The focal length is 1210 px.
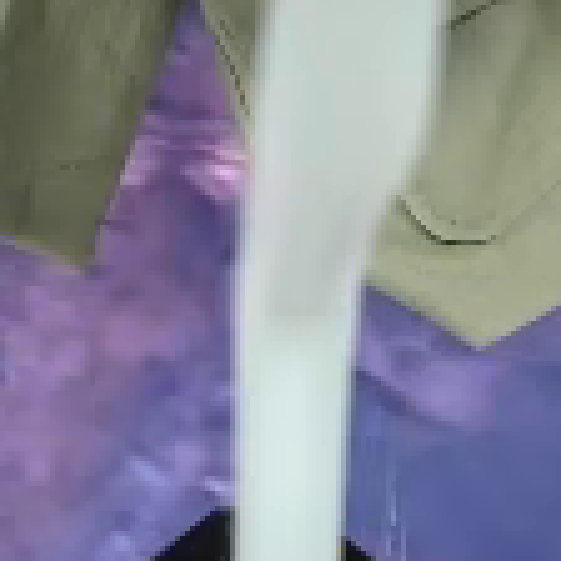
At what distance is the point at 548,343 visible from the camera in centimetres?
36.2

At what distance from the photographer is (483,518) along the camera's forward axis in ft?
1.17

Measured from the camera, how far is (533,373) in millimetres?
362

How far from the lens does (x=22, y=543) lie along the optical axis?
0.37 meters

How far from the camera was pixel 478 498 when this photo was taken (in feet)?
1.17

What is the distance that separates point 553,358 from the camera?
36.2cm

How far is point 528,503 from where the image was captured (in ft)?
1.16

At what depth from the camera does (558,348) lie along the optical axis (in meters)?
0.36
